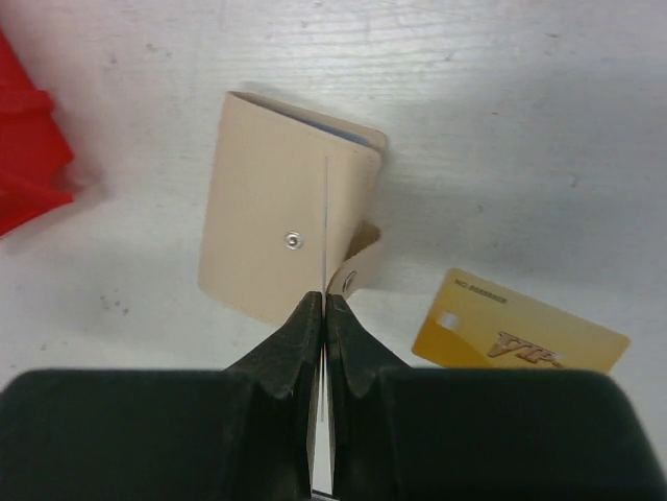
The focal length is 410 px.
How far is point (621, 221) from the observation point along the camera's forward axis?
0.542 ft

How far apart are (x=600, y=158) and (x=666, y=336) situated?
0.278 feet

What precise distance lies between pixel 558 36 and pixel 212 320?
22.3cm

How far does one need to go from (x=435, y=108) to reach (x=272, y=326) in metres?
0.132

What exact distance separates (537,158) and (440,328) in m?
0.091

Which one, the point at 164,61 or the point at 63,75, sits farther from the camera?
the point at 63,75

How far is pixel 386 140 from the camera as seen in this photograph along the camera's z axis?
7.15 inches

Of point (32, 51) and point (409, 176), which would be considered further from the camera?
point (32, 51)

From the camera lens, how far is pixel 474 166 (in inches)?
6.88

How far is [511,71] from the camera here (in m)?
0.159

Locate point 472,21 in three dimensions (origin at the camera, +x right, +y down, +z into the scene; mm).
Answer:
(54, -88, 157)

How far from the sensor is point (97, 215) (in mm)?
249

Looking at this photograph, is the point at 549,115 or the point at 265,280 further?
the point at 265,280

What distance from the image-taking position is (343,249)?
7.32 inches

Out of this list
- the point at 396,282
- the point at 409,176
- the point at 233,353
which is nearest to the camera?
the point at 409,176

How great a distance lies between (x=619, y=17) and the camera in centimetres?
14.3

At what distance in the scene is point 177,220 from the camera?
9.13 inches

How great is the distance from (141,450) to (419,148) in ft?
0.554

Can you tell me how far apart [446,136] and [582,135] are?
0.169 feet

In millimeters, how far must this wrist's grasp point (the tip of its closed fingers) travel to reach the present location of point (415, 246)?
66

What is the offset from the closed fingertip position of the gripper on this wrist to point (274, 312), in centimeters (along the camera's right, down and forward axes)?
(-2.6, 1.4, 6.2)

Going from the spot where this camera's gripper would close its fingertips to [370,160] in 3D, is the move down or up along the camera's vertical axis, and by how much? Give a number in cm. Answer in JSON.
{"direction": "up", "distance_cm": 5.5}

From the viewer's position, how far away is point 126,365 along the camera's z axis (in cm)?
29.1

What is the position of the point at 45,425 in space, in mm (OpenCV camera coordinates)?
(-21, 13, 30)

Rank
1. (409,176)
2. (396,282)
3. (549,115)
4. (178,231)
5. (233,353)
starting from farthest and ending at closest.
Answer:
(233,353) → (178,231) → (396,282) → (409,176) → (549,115)

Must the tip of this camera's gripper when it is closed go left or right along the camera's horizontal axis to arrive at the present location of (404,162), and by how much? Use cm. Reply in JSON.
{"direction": "right", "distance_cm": 3.6}

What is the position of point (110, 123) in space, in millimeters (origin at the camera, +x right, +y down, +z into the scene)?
(-120, -68, 222)
